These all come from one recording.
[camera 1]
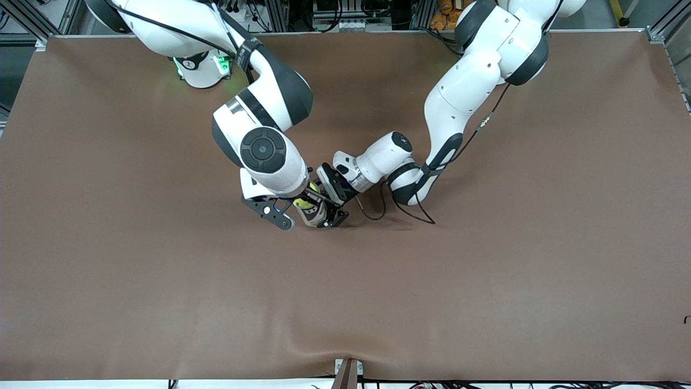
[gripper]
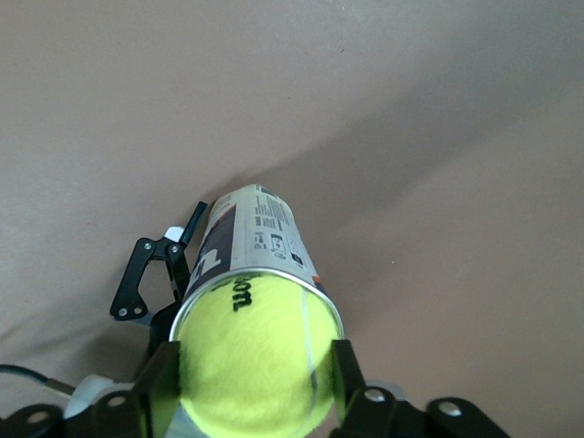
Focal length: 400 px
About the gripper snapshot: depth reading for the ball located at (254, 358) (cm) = 14
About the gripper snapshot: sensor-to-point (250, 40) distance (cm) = 32
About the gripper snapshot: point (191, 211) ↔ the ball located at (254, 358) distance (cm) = 24
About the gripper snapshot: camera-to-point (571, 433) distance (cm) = 49
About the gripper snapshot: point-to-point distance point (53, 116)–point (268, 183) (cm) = 19
